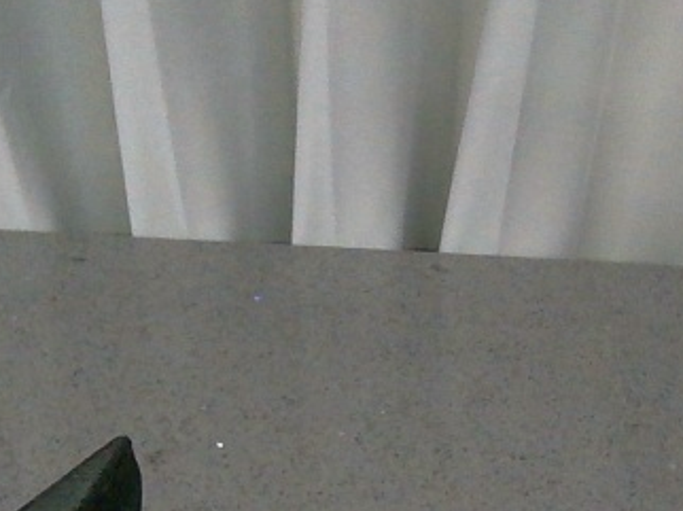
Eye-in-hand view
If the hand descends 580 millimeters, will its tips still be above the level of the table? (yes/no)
no
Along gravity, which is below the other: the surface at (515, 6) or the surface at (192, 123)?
the surface at (192, 123)
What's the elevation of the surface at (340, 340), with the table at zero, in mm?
0 millimeters
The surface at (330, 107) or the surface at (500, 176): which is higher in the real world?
the surface at (330, 107)
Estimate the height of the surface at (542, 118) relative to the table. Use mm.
122 millimeters
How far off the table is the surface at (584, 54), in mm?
171 millimeters
